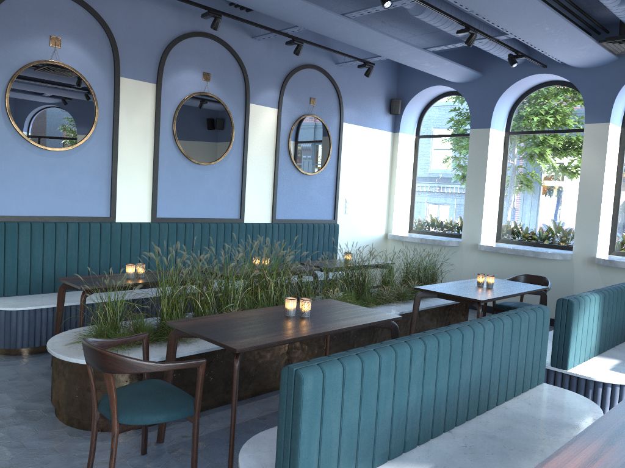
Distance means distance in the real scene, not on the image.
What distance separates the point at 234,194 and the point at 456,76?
3.66m

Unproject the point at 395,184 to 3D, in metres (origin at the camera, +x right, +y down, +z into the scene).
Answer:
(1.40, -0.82, 9.07)

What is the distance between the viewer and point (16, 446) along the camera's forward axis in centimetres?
316

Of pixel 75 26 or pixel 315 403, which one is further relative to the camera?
pixel 75 26

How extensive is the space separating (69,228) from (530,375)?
4.38 meters

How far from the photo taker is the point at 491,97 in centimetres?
785

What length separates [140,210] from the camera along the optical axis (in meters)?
5.98

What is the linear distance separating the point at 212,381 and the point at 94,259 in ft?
8.10

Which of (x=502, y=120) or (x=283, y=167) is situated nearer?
(x=283, y=167)

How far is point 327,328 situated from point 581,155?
523 centimetres

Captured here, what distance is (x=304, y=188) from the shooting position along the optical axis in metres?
7.72

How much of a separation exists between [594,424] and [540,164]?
6.43m

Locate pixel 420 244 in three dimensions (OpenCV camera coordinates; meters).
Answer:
(1.74, 0.16, 8.72)

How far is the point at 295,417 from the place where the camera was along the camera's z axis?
191 cm

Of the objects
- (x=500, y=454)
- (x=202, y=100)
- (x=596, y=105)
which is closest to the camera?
(x=500, y=454)

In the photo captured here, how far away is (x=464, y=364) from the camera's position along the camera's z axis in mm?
2695

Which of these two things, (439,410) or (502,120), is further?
(502,120)

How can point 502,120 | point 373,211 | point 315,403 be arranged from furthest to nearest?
1. point 373,211
2. point 502,120
3. point 315,403

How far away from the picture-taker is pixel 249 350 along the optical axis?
9.96ft

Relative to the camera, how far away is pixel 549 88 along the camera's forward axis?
775cm

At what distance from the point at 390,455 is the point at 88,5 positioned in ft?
16.8

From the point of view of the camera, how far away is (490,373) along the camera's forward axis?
9.58ft

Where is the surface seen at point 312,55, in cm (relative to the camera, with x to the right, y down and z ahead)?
(0, -250, 759)
